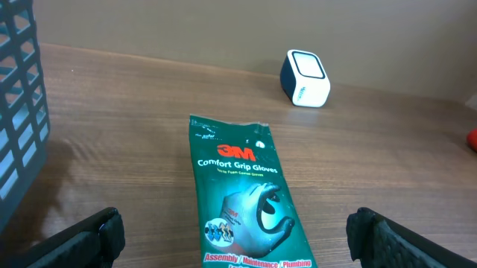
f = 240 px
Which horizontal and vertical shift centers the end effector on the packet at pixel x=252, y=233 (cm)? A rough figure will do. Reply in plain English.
1 cm right and 13 cm down in the end effector's frame.
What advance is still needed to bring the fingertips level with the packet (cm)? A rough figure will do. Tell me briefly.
Approximately 11 cm.
